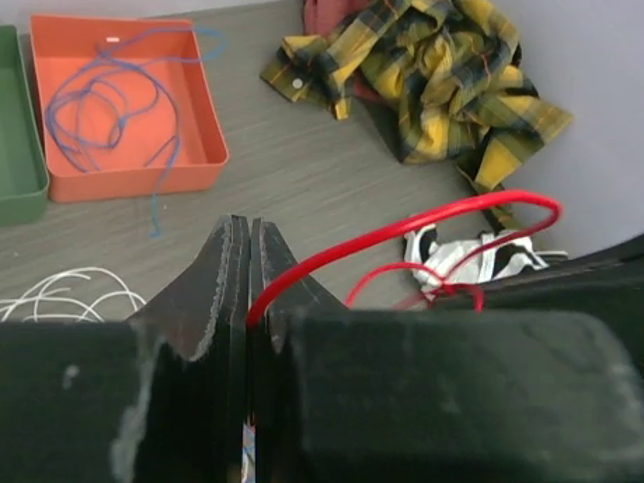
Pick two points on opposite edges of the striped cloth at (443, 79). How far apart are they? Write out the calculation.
Actual size: about 30.1 cm
Endpoints: (343, 24), (552, 139)
Size in pixels = sqrt((552 - 343)^2 + (139 - 24)^2) = 239 px
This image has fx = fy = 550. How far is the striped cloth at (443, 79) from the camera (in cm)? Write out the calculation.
Depth = focal length * actual size / size in pixels = 550 * 30.1 / 239 = 69.3 cm
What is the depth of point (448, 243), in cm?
65.3
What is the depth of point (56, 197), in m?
0.542
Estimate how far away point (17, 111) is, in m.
0.590
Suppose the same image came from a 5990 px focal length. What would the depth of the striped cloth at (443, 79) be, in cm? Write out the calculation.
Depth = focal length * actual size / size in pixels = 5990 * 30.1 / 239 = 754.4 cm
